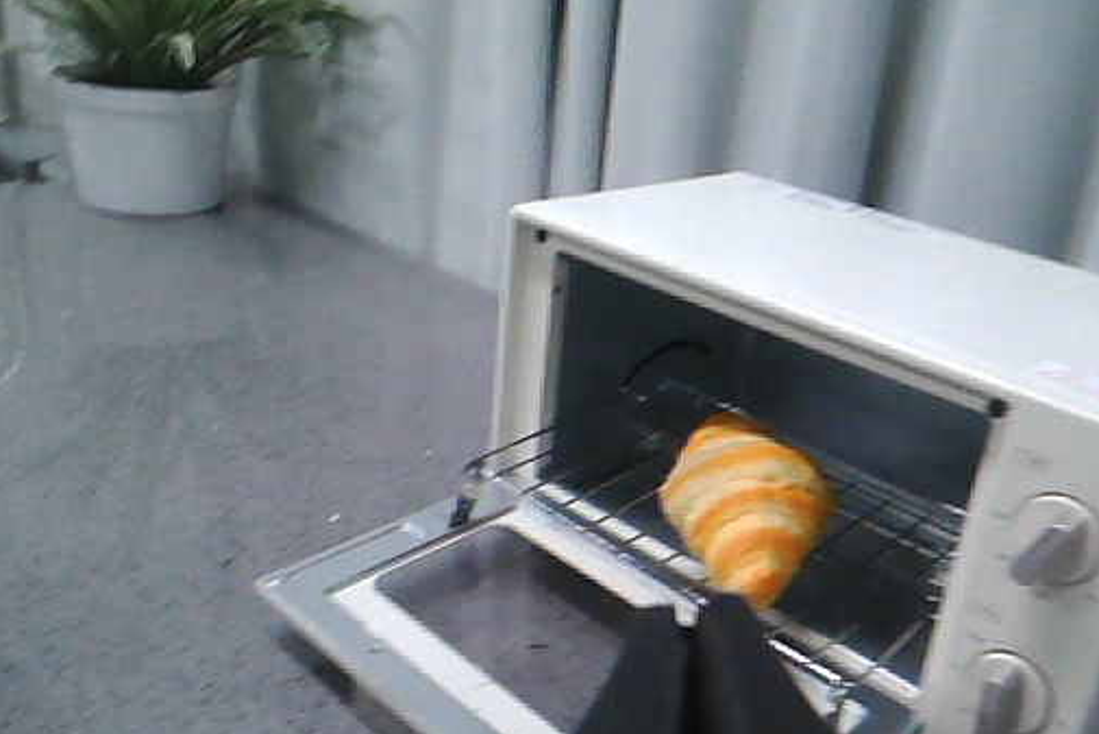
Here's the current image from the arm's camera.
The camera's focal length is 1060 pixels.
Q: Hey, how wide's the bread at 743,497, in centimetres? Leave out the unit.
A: 8.3
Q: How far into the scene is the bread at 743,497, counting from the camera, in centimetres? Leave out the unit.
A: 51.0
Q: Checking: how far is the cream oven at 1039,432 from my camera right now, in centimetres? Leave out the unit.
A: 42.1
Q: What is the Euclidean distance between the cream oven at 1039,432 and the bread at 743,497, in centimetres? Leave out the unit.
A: 14.8
